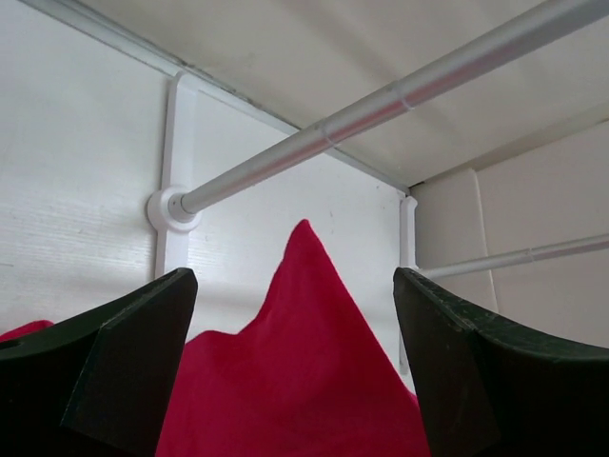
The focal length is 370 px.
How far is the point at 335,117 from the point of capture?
268 millimetres

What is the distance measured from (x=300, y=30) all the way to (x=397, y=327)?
21.51 inches

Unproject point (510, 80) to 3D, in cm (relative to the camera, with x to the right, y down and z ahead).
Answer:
(32.5, -24.5, 58.9)

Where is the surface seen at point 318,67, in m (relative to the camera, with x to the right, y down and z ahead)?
(0.016, -0.243, 0.541)

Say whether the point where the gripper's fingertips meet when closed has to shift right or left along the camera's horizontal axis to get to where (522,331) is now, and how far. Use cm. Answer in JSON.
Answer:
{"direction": "right", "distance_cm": 5.3}

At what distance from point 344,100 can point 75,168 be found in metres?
0.410

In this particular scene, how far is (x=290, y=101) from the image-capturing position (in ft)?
2.000

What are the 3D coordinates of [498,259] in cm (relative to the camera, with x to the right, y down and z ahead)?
(33.1, 4.4, 64.1)

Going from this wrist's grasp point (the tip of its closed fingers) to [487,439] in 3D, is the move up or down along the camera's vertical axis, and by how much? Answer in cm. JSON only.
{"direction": "down", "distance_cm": 2.6}

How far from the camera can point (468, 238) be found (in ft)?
2.657

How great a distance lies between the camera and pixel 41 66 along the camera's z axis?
15.03 inches

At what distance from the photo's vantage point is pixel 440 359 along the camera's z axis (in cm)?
9.8

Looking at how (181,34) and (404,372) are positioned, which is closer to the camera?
(181,34)

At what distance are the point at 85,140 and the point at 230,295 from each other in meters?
0.244

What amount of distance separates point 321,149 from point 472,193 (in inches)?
25.41

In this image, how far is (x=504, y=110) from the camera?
2.173ft

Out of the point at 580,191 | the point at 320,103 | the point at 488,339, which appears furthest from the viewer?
the point at 580,191

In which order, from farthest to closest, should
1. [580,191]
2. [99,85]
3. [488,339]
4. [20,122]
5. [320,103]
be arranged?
[580,191] → [320,103] → [99,85] → [20,122] → [488,339]

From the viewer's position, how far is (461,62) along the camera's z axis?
209mm

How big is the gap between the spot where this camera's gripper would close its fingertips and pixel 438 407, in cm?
7.1

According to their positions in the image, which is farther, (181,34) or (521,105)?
(521,105)

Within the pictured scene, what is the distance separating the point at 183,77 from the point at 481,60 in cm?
38.8

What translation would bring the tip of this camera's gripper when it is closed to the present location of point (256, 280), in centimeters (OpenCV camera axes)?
(-6.5, 4.8, 36.8)

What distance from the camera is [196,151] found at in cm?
49.2

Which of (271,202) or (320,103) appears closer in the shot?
(271,202)

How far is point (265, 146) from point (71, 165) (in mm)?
279

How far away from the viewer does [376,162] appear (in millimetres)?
802
